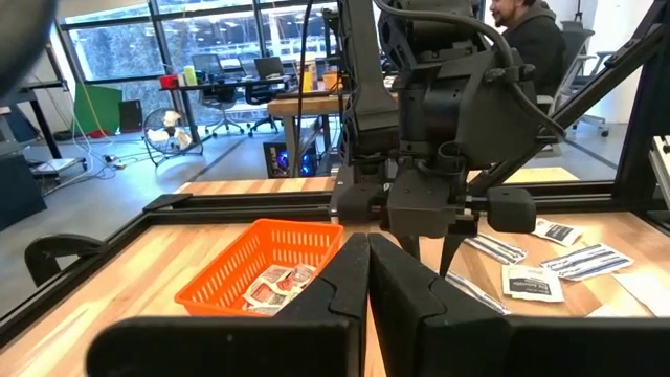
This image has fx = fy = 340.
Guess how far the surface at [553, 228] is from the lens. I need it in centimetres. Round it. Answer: 46
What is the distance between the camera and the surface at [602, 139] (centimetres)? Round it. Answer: 320
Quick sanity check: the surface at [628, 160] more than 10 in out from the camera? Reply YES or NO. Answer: YES
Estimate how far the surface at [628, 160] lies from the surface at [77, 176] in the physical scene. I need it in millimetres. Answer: 4452
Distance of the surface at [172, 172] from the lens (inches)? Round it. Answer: 137
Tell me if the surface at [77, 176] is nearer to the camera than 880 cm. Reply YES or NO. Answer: YES
